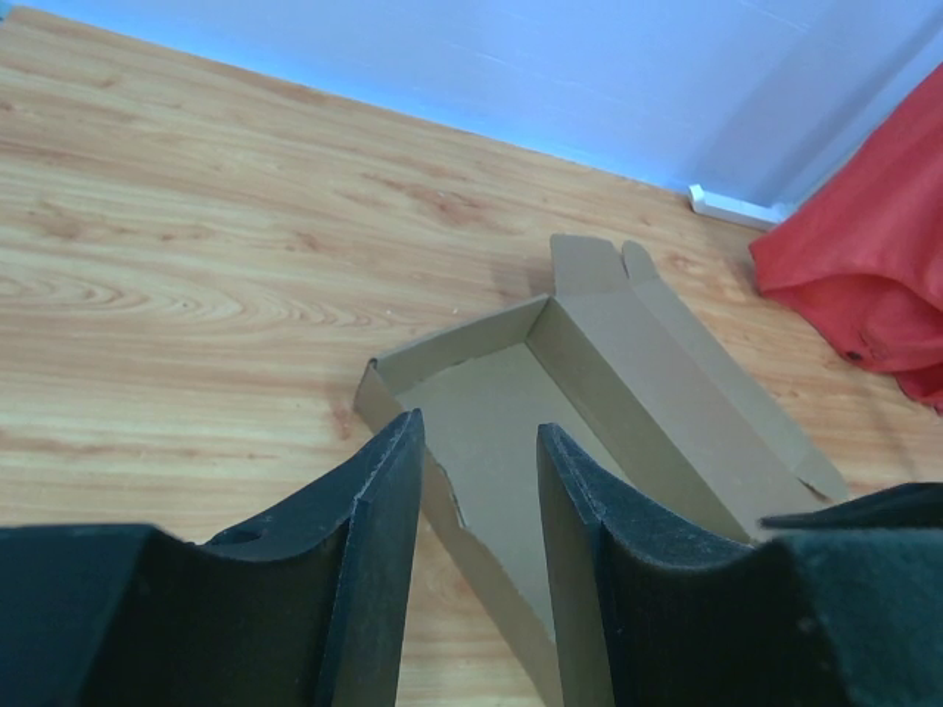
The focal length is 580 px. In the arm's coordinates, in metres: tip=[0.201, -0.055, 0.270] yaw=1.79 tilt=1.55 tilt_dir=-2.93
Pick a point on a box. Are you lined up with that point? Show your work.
Box: at (610, 360)
Where the gripper would land, going straight down: (318, 642)
Gap right in the picture ≈ 0.192 m
Gap up in the picture ≈ 0.227 m
Picture right, in the arm's axes = (cos(yaw), sin(yaw)) = (cos(1.79), sin(1.79)) = (-0.217, 0.976)
Picture up, in the arm's axes = (-sin(yaw), cos(yaw)) = (-0.976, -0.217)
Move = gap right * picture right + gap up * picture up = 0.192 * (-0.217, 0.976) + 0.227 * (-0.976, -0.217) = (-0.263, 0.138) m
Target = tip + move = (0.201, -0.055) + (-0.263, 0.138) = (-0.062, 0.083) m
Distance to move = sqrt((-0.263)^2 + 0.138^2) = 0.297 m
Lined up (within 0.02 m)? 0.297 >= 0.02, so no
